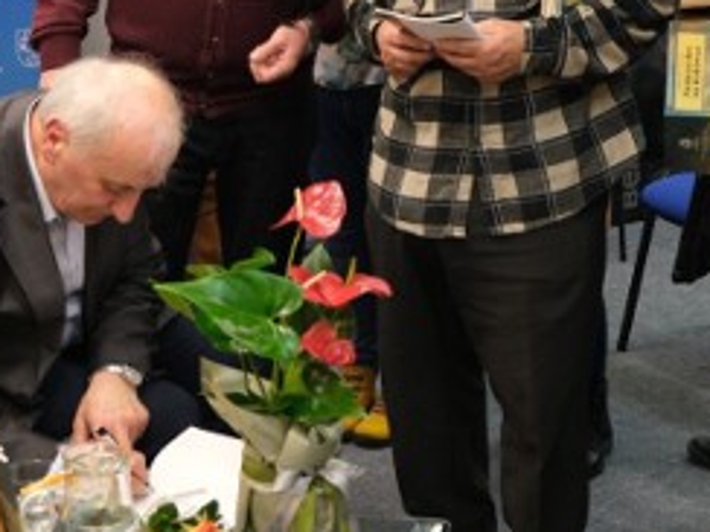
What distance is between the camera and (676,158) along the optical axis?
235 centimetres

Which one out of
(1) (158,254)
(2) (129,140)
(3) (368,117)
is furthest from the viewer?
(3) (368,117)

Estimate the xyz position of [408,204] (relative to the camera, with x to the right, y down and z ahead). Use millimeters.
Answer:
(82, -93, 2600)

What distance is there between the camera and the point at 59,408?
251 centimetres

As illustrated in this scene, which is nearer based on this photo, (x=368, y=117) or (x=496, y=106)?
(x=496, y=106)

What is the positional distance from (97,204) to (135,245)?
24cm

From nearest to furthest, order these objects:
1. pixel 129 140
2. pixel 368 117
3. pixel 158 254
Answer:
1. pixel 129 140
2. pixel 158 254
3. pixel 368 117

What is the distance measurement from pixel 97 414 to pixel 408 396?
0.60 meters

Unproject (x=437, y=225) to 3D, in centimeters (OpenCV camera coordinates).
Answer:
(13, -6, 258)

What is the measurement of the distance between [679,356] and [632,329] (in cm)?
21

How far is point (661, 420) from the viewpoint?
3.82 metres

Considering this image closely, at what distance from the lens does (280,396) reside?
198 cm

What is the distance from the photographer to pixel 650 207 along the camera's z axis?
13.0 ft

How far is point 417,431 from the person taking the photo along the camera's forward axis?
287 cm

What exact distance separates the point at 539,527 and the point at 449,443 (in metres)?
0.21

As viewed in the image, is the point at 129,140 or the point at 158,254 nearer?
the point at 129,140

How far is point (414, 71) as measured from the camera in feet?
8.36

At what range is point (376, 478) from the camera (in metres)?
3.45

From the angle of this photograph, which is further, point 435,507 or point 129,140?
point 435,507

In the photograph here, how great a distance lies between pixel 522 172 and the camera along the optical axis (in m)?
2.54

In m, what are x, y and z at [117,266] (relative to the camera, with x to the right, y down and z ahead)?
(-0.35, 0.00, 2.57)

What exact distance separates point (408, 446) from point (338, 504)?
0.79 meters

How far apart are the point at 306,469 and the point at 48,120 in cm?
62
